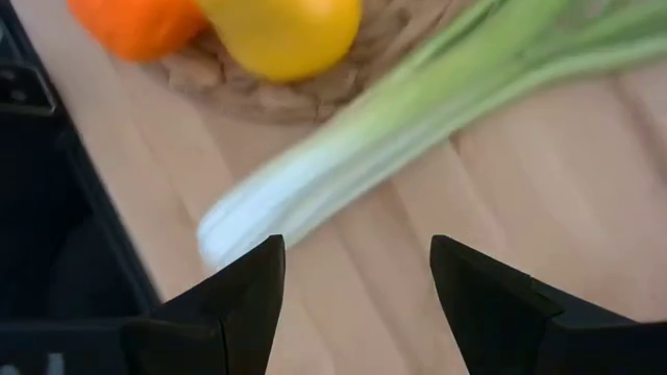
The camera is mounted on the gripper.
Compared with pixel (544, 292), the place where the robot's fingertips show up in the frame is higher.
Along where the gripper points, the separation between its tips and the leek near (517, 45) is 8 centimetres.
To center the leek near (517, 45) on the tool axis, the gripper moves 8 centimetres to the right and 6 centimetres up.
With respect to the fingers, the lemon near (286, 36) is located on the left.
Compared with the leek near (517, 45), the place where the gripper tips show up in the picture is lower.
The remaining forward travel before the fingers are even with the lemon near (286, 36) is 8 centimetres.
